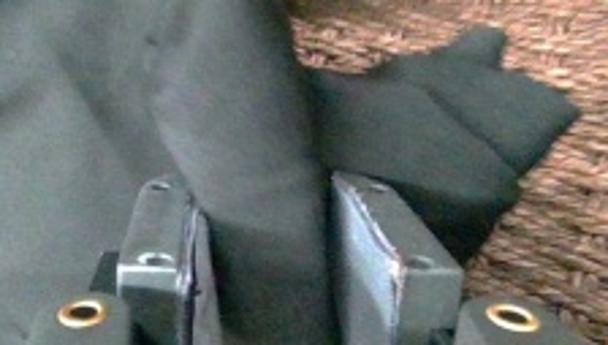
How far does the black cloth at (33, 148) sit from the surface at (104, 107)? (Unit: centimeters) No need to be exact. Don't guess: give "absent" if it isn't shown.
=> roughly 3 centimetres
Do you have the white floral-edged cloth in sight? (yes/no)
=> no
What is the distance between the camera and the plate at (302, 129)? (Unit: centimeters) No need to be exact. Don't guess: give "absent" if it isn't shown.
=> absent
